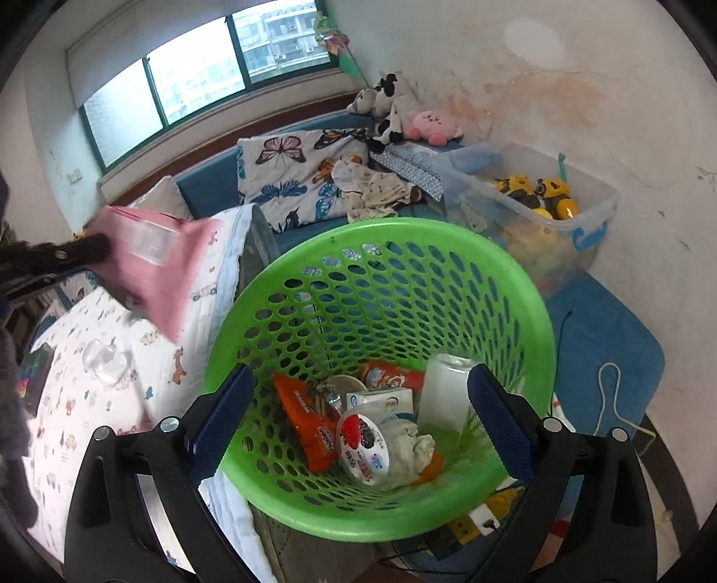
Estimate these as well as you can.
I'm wondering how far pixel (490,491) is from the round lidded cup at (363,444).

0.149 m

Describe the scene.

A green plastic basket with holes holds wrappers, cups and other small items in a lived-in room. Behind it are a blue sofa with a butterfly-print cushion or cloth, some plush toys and a clear plastic bin. A dark gripper at the left holds something pink above a bed or surface with a printed white cover.

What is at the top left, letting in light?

A window

What's farther from the viewpoint: pixel (490,491) or the green basket at (381,237)?

the green basket at (381,237)

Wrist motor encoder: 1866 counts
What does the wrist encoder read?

The wrist motor encoder reads 1866 counts.

What's the distance from my viewpoint to pixel (305,318)?

0.310 m

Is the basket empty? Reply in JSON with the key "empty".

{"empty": false}

What's the z-distance of the round lidded cup at (363,444) from the camera?

0.228 m

